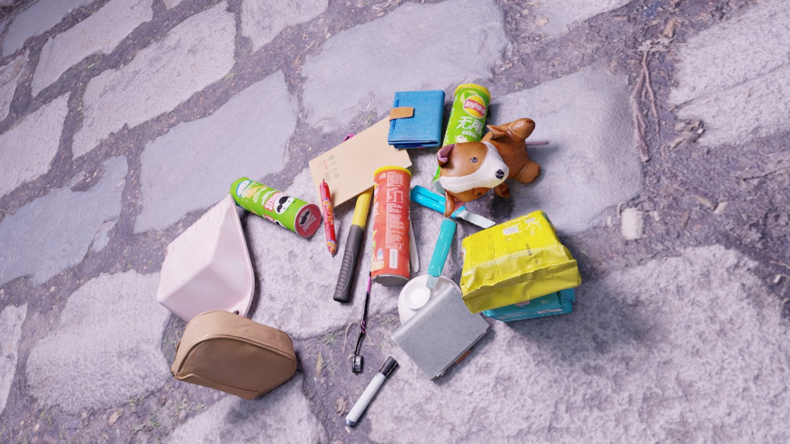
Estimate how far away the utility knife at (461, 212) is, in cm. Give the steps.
Edges: (410, 191), (492, 226)
Physical span parallel to the image plane ≈ 15.9 cm
Apparent span = √((492 - 410)² + (226 - 191)²) = 89 px
Focal length ≈ 570 px
Depth = focal length · physical span / apparent span = 570 · 15.9 / 89 = 101.8 cm
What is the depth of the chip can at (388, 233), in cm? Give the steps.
Edges: (390, 165), (390, 285)
Physical span parallel to the image plane ≈ 21.8 cm
Apparent span = 285 - 165 = 120 px
Depth = focal length · physical span / apparent span = 570 · 21.8 / 120 = 103.5 cm
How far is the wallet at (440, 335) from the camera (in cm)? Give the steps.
Edges: (397, 345), (458, 287)
Physical span parallel to the image plane ≈ 13.4 cm
Apparent span = √((458 - 397)² + (345 - 287)²) = 84 px
Depth = focal length · physical span / apparent span = 570 · 13.4 / 84 = 90.9 cm
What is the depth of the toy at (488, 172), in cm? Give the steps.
Edges: (436, 159), (535, 126)
Physical span parallel to the image plane ≈ 17.4 cm
Apparent span = √((535 - 436)² + (159 - 126)²) = 104 px
Depth = focal length · physical span / apparent span = 570 · 17.4 / 104 = 95.4 cm
